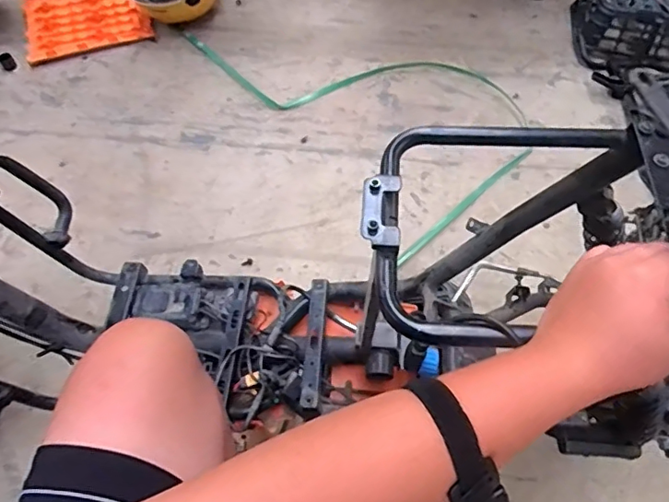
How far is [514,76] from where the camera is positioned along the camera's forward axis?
1401 mm

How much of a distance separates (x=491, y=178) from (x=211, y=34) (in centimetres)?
85.6

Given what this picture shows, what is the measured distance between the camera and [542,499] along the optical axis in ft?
3.012

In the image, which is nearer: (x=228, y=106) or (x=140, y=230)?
(x=140, y=230)

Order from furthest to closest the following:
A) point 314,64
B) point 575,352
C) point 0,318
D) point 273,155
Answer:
1. point 314,64
2. point 273,155
3. point 0,318
4. point 575,352

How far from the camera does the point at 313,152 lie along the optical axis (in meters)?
1.291

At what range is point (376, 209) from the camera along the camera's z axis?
17.62 inches

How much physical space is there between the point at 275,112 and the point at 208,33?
0.330 m

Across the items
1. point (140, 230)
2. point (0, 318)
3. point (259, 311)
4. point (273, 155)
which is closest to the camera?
point (0, 318)

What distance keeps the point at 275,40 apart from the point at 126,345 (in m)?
1.166

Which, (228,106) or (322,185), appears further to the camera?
(228,106)

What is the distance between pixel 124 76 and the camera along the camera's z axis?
1.367 meters

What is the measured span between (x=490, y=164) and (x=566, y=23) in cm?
60.5

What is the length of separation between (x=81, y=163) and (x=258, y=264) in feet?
1.643

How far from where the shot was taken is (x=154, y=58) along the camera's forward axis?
141.2 centimetres

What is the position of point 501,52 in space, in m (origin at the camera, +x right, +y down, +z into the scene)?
(0.481, -0.572, 1.475)

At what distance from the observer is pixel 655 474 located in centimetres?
94.2

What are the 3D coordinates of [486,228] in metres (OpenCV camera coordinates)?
(0.196, -0.029, 0.670)

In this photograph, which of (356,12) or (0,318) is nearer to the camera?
(0,318)

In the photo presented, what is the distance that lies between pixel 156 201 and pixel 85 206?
14.7 cm

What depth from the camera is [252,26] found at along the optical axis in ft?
4.931

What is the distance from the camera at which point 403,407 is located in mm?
315

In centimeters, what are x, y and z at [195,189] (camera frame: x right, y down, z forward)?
(-31.4, -14.3, 122.3)
